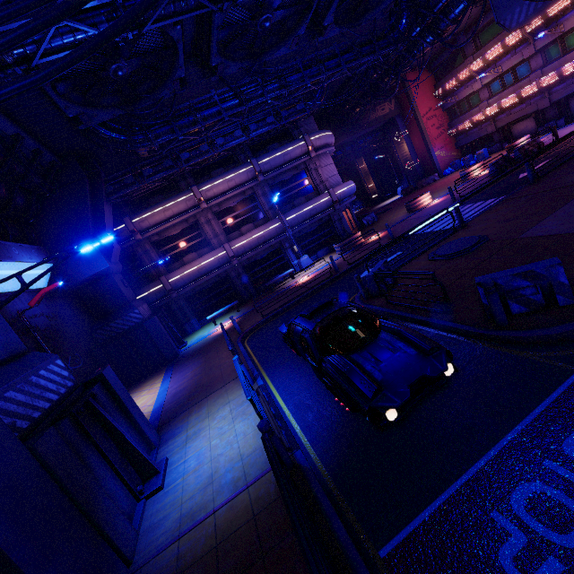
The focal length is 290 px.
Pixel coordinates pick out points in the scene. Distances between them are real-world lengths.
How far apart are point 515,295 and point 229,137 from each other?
1841cm

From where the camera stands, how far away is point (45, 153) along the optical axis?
44.8 ft

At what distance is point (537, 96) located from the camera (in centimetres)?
2700

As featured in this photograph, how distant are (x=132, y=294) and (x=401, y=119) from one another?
36.5m

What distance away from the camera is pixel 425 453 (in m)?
4.57

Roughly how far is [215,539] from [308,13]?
18175mm

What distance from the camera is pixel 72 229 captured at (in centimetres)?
1580

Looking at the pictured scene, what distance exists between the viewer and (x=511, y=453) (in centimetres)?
398

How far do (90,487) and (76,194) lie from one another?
15869 mm

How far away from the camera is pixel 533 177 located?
1442 cm

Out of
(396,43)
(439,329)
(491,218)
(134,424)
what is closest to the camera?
(439,329)

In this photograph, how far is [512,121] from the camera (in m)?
29.7

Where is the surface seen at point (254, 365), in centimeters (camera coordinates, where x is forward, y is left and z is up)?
(1107, 126, -303)

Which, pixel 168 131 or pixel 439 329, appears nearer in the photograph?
pixel 439 329

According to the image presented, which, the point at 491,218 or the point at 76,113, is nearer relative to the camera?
the point at 76,113

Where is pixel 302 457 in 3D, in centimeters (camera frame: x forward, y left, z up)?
(545, -30, -324)

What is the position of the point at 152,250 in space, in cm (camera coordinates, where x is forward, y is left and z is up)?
(2102, 982, 266)

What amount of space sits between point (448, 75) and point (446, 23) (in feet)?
52.3

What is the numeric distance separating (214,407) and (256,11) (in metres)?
15.0

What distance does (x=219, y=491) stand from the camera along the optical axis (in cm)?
570

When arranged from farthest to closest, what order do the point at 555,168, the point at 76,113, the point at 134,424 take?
the point at 555,168 → the point at 76,113 → the point at 134,424

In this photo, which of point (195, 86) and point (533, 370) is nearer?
point (533, 370)

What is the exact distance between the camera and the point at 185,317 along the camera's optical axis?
864 inches
